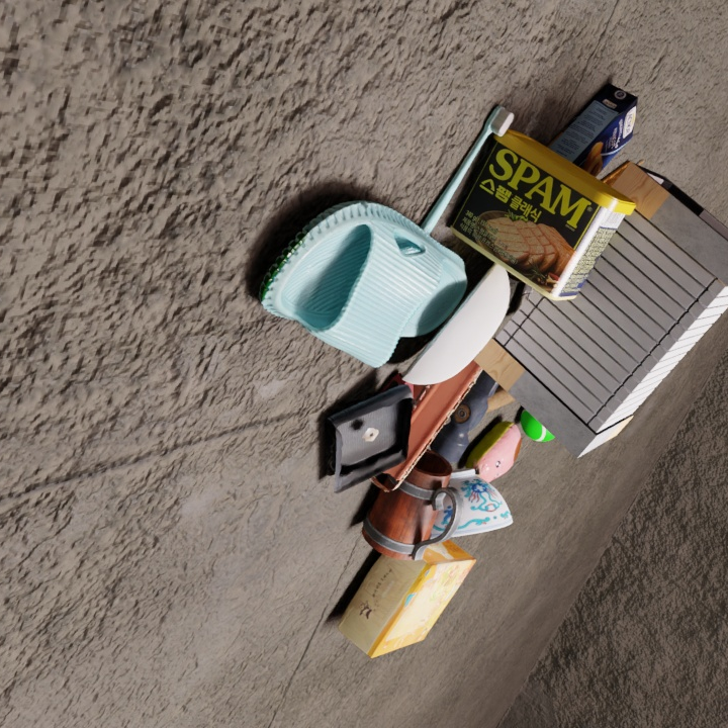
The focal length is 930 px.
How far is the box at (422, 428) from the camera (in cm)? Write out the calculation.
Edges: (473, 361), (381, 490)
Physical size: about 17.2 cm
Apparent size = sqrt((473 - 381)^2 + (490 - 361)^2) = 158 px
Depth = focal length * physical size / apparent size = 930 * 17.2 / 158 = 101.2 cm
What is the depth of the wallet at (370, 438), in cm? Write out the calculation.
Edges: (408, 386), (337, 492)
Physical size: about 12.8 cm
Apparent size = sqrt((408 - 337)^2 + (492 - 386)^2) = 128 px
Depth = focal length * physical size / apparent size = 930 * 12.8 / 128 = 93.0 cm
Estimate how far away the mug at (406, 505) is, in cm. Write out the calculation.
Edges: (367, 541), (452, 467)
Physical size: about 13.0 cm
Apparent size = sqrt((452 - 367)^2 + (541 - 467)^2) = 113 px
Depth = focal length * physical size / apparent size = 930 * 13.0 / 113 = 107.0 cm
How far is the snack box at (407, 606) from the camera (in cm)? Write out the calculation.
Edges: (450, 540), (369, 657)
Physical size: about 19.4 cm
Apparent size = sqrt((450 - 369)^2 + (657 - 540)^2) = 142 px
Depth = focal length * physical size / apparent size = 930 * 19.4 / 142 = 127.1 cm
